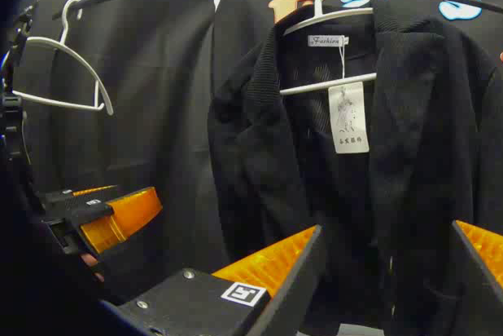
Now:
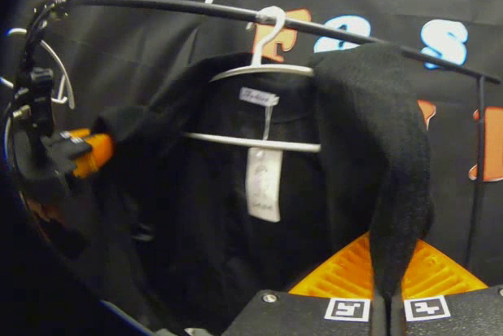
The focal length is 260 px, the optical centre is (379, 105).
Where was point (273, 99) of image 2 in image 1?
[344, 40]
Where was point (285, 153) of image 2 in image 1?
[365, 85]
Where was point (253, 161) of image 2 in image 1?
[335, 99]
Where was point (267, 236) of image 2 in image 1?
[359, 171]
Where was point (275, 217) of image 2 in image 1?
[365, 147]
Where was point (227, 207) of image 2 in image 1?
[311, 153]
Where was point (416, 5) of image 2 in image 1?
out of view
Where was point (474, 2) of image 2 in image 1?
out of view
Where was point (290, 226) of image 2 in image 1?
[382, 153]
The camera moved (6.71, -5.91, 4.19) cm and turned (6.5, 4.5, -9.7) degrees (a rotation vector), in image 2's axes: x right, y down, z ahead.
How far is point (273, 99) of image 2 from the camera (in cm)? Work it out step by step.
Same point in image 1: (344, 40)
Lens distortion: too large to triangulate
Estimated depth ≈ 29.2 cm
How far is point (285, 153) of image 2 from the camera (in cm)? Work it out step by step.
Same point in image 1: (365, 85)
Lens distortion: too large to triangulate
Estimated depth ≈ 26.8 cm
